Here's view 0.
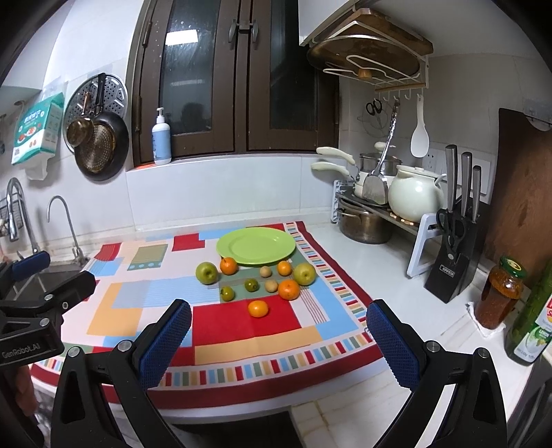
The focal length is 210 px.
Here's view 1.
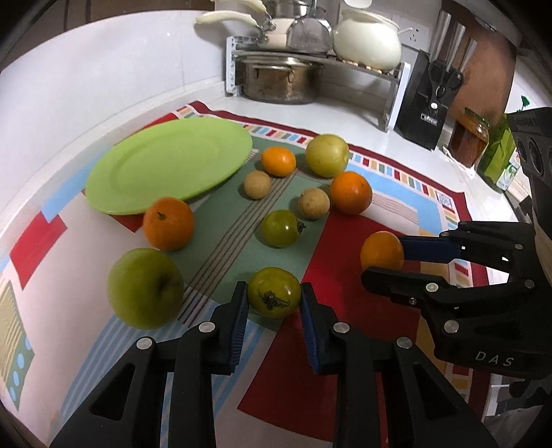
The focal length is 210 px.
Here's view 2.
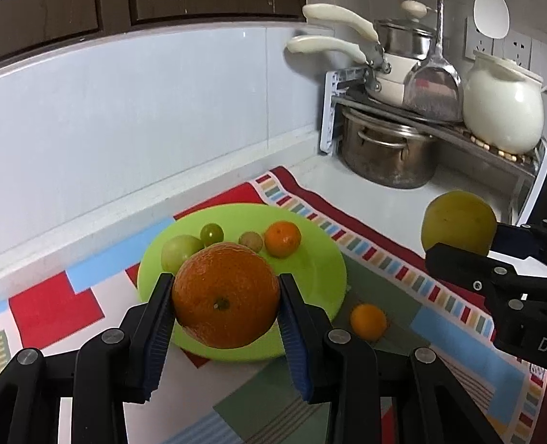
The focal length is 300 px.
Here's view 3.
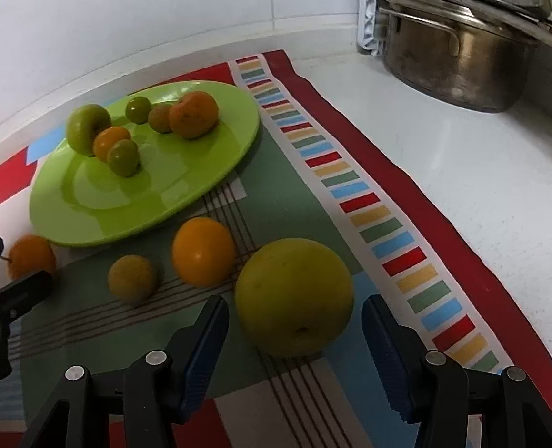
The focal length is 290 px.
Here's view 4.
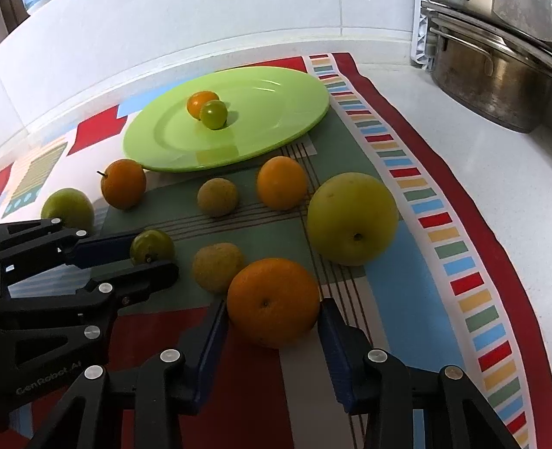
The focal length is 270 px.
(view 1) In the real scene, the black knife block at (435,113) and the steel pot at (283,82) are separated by 13.5 inches, point to point.
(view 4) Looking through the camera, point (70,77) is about 11.3 inches away.
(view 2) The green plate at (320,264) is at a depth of 12.7 inches.
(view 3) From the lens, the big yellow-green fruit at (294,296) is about 3.9 inches away.
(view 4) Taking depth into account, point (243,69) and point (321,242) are 11.6 inches apart.
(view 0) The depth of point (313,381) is 9.6 inches.
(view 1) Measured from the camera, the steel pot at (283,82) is 14.7 inches away.
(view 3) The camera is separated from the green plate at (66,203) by 7.7 inches.
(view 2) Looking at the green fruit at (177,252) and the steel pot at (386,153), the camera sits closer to the green fruit.
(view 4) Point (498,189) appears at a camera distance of 6.8 inches.
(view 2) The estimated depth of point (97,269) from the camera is 11.8 inches.
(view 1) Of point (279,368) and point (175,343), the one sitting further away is point (279,368).
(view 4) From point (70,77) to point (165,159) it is 12.5 inches.
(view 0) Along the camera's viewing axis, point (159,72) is 18.5 inches out.
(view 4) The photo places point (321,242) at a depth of 5.1 inches.
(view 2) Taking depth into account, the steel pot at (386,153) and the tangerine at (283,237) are 9.9 inches apart.
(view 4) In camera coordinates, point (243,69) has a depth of 12.5 inches.
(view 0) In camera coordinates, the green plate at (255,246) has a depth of 23.9 inches.
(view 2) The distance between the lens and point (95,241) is 12.1 inches.
